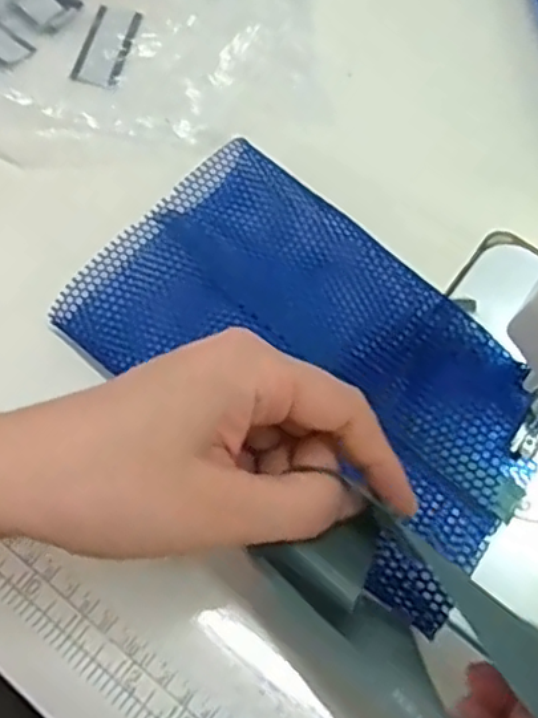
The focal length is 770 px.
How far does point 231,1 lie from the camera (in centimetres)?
41.3

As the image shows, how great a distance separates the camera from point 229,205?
366 mm

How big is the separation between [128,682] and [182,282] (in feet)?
0.55

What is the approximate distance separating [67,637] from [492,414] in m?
0.20

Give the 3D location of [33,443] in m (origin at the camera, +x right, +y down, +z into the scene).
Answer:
(-0.070, 0.024, 0.231)

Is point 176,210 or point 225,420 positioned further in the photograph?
point 176,210

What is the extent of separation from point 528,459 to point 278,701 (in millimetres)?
146

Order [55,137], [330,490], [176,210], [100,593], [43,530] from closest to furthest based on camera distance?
[43,530]
[330,490]
[100,593]
[176,210]
[55,137]

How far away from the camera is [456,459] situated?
34.8 centimetres

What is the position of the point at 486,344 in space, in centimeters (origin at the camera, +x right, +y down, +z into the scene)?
(10.3, -0.9, 37.1)

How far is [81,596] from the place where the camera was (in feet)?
1.04

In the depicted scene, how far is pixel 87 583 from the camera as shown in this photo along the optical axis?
32.0cm

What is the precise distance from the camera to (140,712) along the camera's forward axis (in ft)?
1.00

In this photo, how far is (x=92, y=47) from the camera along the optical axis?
419 millimetres

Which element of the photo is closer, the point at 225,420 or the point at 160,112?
the point at 225,420

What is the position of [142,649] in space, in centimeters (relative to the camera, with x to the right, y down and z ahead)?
(-4.9, 11.0, 31.2)

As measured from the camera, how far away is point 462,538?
0.34 metres

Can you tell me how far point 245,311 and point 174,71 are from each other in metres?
0.15

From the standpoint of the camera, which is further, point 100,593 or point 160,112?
point 160,112

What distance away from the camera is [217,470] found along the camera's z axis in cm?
24.2

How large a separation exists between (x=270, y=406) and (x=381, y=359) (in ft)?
0.42

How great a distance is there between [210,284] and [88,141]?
112 millimetres

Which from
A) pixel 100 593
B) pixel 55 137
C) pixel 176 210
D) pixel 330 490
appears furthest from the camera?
pixel 55 137
